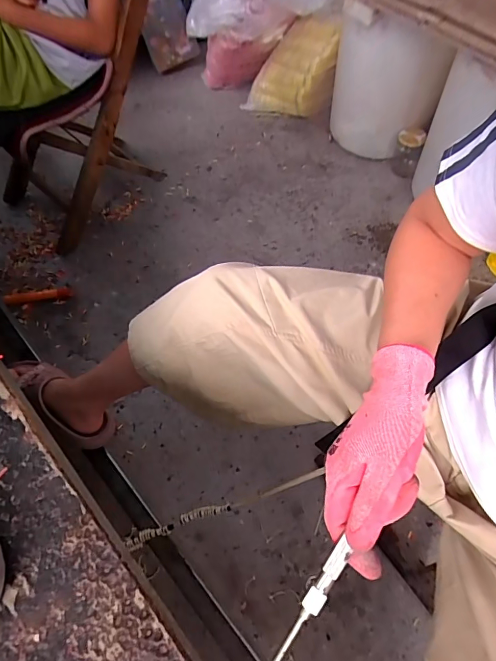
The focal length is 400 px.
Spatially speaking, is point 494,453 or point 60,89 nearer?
point 494,453

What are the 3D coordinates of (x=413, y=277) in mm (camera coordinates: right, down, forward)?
(148, -47, 362)

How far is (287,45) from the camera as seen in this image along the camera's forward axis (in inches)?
49.71

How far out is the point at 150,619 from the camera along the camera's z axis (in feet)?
0.987

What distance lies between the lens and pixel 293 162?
4.348 feet

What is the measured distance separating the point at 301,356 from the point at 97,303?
0.760 metres

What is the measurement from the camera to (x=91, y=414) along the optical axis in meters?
0.715

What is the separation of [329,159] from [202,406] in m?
1.025

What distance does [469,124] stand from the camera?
0.940 meters

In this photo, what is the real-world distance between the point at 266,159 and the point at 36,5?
703 mm

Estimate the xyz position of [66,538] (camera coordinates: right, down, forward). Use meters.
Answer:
(-0.148, 0.170, 0.329)

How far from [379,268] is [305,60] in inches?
27.24

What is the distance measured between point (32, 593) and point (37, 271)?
992 millimetres

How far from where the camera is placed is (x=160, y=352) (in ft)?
1.900

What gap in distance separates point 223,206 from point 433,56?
0.673m

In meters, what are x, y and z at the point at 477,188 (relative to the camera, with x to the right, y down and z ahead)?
(0.172, -0.106, 0.302)

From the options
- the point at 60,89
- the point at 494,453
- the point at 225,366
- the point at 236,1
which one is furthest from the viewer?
the point at 236,1

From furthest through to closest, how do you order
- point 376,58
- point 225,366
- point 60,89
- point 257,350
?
point 376,58 > point 60,89 > point 225,366 > point 257,350

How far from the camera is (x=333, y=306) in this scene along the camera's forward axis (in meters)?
0.497

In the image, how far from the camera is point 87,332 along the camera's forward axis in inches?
40.94

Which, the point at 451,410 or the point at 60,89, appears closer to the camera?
the point at 451,410

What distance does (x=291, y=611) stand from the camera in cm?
74.4

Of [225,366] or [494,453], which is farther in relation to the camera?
[225,366]
